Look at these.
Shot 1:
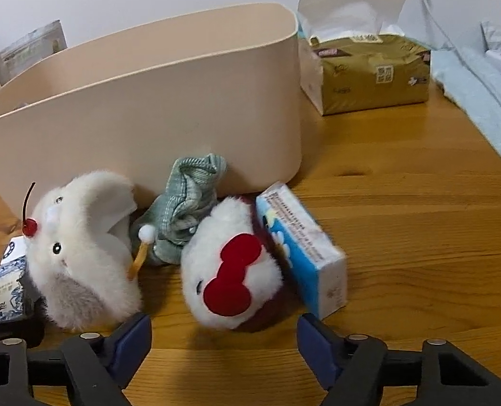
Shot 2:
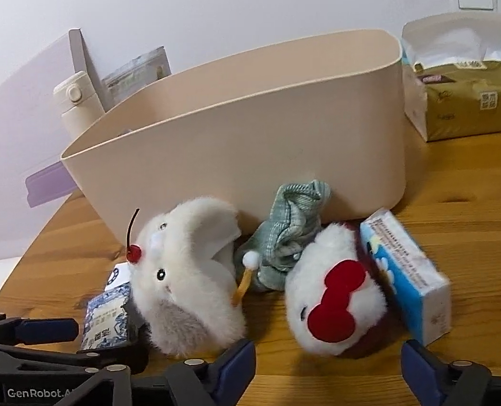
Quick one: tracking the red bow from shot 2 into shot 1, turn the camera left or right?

left

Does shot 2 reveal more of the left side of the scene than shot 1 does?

yes

